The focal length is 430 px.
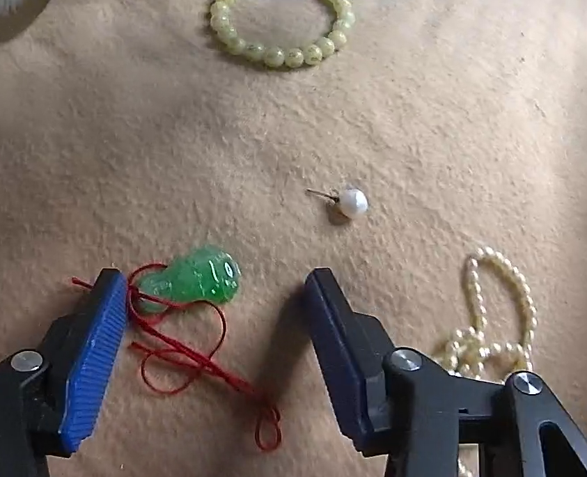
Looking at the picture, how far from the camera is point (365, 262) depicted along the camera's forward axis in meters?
0.129

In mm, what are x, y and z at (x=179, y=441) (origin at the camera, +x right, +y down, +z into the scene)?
(-28, 57, 106)

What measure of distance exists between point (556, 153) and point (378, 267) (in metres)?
0.101

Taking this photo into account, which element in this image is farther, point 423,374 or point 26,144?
point 26,144

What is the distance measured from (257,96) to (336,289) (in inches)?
2.86

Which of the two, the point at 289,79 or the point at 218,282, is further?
the point at 289,79

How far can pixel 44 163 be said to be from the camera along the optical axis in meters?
0.122

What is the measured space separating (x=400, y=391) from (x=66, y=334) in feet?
0.232

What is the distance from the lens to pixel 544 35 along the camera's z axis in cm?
18.4

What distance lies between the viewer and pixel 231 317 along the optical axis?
0.118 metres

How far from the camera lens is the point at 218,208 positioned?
0.417 ft

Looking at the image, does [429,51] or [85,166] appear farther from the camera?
[429,51]

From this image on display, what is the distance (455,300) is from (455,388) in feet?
0.187

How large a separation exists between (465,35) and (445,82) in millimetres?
36

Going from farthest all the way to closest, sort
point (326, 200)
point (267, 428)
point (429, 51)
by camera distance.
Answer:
point (429, 51) → point (326, 200) → point (267, 428)

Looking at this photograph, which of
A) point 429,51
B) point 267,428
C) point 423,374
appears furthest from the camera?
point 429,51

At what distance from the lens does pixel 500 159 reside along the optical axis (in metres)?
0.150

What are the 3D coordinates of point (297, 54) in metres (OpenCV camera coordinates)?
(0.003, -0.065, 0.144)

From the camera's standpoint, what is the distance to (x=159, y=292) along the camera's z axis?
0.378 feet

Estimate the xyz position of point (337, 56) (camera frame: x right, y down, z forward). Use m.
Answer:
(0.018, -0.068, 0.152)

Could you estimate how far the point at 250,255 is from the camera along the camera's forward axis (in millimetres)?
125

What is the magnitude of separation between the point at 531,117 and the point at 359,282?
110 mm

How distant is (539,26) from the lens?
186 millimetres
